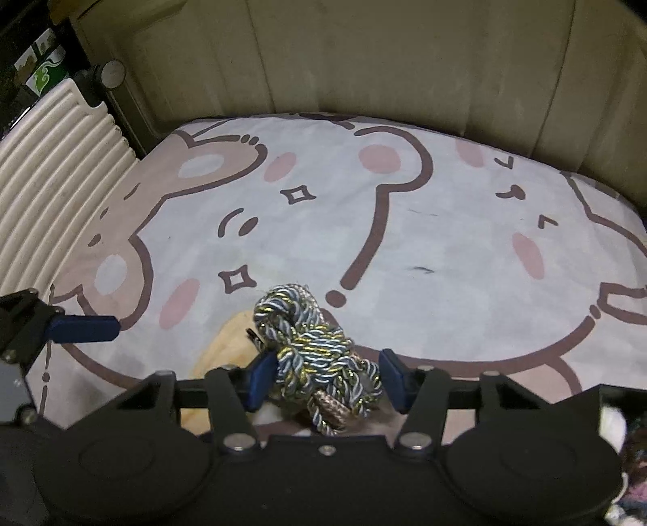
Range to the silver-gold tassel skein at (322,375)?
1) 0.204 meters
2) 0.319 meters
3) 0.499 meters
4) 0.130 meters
4)
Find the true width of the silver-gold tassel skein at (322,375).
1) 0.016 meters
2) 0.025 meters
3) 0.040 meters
3)
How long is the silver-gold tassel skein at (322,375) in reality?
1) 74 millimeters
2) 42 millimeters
1)
